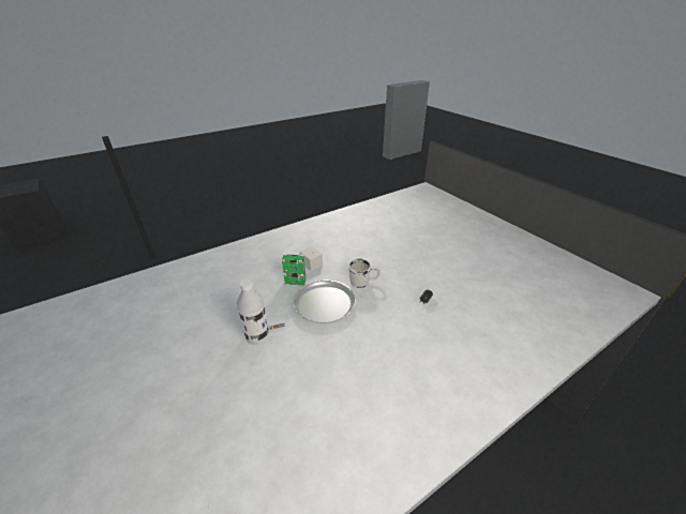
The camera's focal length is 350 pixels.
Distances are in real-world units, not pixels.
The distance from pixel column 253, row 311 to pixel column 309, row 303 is 236 mm.
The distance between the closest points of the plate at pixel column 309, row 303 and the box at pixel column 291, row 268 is 21 mm.
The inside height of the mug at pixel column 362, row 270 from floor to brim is 68 mm.
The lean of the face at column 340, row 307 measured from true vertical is 90°.
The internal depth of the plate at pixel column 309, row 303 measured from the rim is 15 mm.
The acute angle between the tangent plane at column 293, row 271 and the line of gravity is 0°.
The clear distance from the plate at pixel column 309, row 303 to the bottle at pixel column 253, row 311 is 98 mm.
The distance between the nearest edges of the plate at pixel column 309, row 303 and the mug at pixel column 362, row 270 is 27 mm.
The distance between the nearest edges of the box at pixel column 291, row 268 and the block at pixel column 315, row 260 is 49 mm.
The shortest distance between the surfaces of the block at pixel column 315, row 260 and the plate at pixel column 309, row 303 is 84 mm.
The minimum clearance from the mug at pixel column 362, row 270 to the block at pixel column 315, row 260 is 126 mm.
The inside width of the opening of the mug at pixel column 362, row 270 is 67 mm.
